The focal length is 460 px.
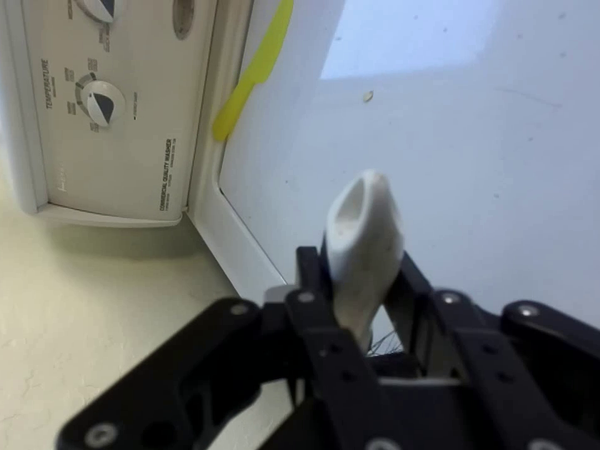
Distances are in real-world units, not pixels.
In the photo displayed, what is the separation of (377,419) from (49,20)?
401mm

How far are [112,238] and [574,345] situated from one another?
556 mm

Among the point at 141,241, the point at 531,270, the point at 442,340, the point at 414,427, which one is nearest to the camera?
the point at 414,427

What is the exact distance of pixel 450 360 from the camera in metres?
0.11

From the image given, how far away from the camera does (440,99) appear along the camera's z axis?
24.7cm

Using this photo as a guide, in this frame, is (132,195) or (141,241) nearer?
(132,195)

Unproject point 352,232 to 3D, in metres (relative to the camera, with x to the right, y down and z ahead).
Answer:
(0.017, 0.002, 0.151)

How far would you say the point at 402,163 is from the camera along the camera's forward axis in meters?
0.28

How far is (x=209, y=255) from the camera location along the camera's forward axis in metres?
0.60

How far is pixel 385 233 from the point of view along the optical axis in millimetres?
148

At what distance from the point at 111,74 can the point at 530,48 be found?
0.33 metres

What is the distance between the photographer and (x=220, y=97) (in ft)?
1.39

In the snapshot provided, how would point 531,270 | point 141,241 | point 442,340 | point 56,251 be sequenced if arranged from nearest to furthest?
point 442,340, point 531,270, point 56,251, point 141,241

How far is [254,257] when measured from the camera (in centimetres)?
44.7

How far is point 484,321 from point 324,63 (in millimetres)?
235

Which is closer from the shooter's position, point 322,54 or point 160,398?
point 160,398

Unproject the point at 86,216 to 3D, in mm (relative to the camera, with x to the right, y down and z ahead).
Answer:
(-236, -9, 492)

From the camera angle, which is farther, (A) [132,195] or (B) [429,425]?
(A) [132,195]

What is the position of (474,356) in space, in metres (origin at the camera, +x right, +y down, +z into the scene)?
(0.036, 0.027, 0.097)

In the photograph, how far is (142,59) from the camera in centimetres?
38.8

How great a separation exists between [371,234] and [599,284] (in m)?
0.12

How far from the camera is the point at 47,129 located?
0.42 meters

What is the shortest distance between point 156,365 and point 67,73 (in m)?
0.37
